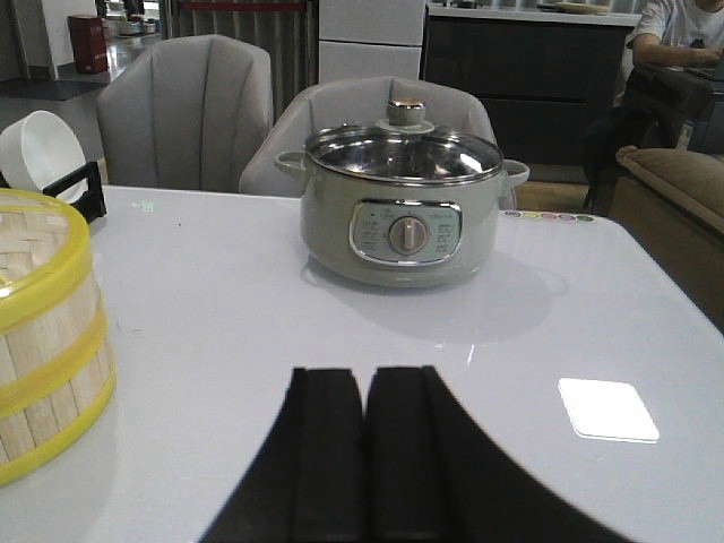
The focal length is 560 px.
Q1. Tell me if point column 285, row 160 is nearer to the camera than 1000 mm. Write 1 for yes and 0 for no.
A1. 1

Q2. i need the depth for point column 77, row 379
Measure in millimetres. Just the number.
A2. 420

Q3. Who is nearer to the camera, point column 114, row 163 or point column 322, row 200?
A3. point column 322, row 200

